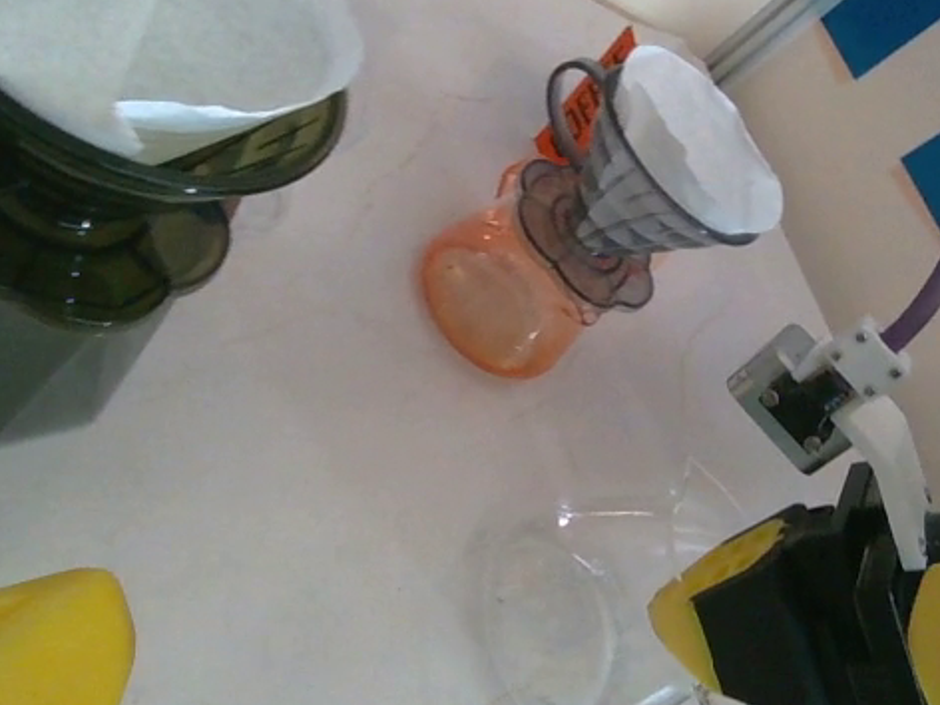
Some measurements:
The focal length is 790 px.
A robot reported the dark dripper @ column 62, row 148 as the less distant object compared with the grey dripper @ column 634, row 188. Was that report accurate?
yes
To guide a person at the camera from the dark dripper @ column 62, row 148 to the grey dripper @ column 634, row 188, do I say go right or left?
right
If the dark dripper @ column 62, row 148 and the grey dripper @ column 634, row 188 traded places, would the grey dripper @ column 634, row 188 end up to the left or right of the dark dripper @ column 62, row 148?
left
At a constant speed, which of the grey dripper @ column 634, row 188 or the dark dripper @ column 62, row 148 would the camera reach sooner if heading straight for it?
the dark dripper
